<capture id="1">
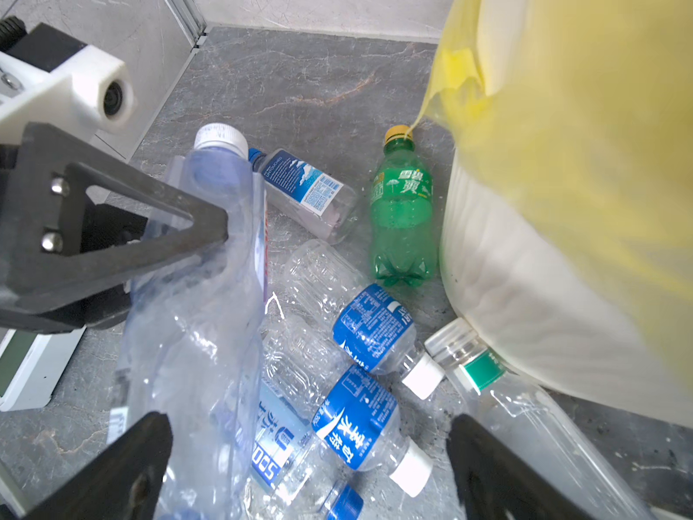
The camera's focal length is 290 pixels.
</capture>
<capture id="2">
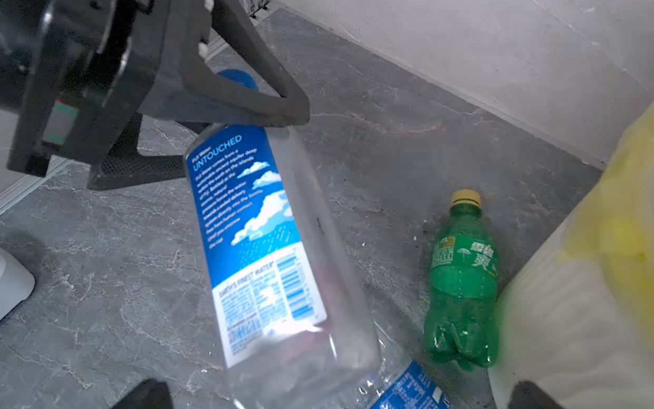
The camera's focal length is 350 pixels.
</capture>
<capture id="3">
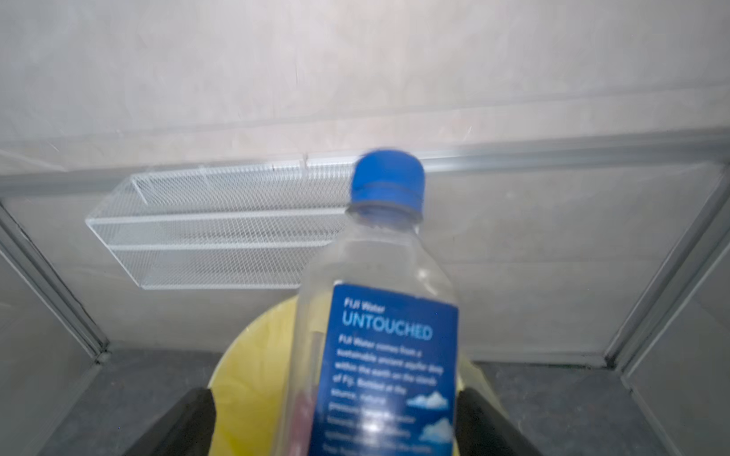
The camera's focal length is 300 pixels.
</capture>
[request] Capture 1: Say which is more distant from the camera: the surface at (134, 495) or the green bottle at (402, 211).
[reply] The green bottle at (402, 211).
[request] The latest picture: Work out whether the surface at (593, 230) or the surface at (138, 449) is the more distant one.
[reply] The surface at (593, 230).
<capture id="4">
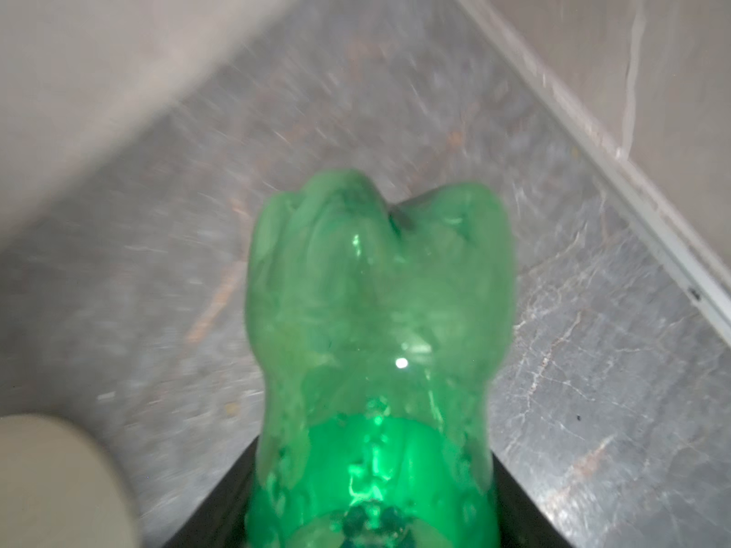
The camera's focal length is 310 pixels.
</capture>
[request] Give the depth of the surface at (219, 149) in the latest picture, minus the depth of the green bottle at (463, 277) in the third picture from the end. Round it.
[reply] -6 centimetres.
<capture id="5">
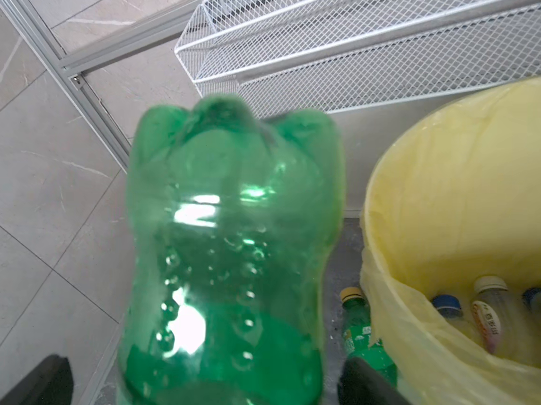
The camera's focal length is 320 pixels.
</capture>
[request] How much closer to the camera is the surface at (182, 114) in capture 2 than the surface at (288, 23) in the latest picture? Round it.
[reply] 25 centimetres.
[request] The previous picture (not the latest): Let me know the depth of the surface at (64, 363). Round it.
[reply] 25 centimetres.
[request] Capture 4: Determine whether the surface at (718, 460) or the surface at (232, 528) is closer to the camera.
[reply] The surface at (232, 528).
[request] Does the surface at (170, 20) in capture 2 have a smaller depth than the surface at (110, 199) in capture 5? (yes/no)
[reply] Yes.
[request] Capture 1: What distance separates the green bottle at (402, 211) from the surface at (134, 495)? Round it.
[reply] 25 centimetres.
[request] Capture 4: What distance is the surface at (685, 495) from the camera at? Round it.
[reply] 17 centimetres.
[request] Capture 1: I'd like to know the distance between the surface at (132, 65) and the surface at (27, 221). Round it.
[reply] 58 centimetres.
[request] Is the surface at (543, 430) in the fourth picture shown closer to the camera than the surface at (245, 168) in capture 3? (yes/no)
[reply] Yes.
